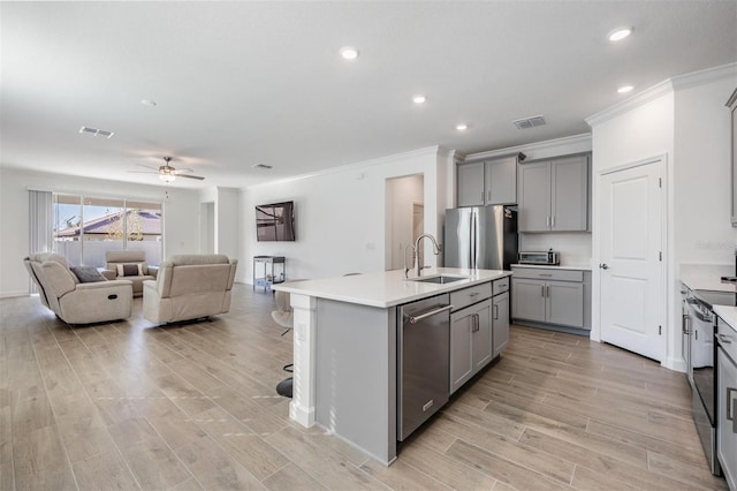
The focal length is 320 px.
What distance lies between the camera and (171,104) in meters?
3.51

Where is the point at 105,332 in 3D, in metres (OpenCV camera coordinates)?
(-3.47, 1.15, 4.27)

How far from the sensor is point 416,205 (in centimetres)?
692

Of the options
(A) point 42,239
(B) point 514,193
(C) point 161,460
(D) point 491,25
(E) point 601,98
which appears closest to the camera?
(C) point 161,460

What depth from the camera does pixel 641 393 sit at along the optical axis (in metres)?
2.55

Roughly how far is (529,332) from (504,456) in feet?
9.43

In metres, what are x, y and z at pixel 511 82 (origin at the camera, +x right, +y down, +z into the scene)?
(1.34, -1.53, 3.04)

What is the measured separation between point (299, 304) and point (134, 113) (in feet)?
11.0

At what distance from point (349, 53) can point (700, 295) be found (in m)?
2.86

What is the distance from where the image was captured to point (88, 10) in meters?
2.08

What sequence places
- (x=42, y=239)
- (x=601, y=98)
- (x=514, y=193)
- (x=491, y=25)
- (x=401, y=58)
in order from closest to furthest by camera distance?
(x=491, y=25), (x=401, y=58), (x=601, y=98), (x=514, y=193), (x=42, y=239)

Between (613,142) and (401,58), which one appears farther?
(613,142)

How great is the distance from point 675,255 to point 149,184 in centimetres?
1041

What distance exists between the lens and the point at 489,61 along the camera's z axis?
269 centimetres

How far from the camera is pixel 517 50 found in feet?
8.25

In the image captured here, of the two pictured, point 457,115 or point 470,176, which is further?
point 470,176

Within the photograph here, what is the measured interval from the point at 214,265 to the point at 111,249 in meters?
5.57

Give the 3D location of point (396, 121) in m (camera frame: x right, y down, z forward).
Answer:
(0.35, -1.55, 4.05)

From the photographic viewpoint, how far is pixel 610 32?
7.54ft

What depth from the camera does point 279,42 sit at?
241 cm

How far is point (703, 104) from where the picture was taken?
293 centimetres

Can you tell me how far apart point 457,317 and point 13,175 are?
9.51 m

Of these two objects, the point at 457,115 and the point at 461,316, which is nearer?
the point at 461,316
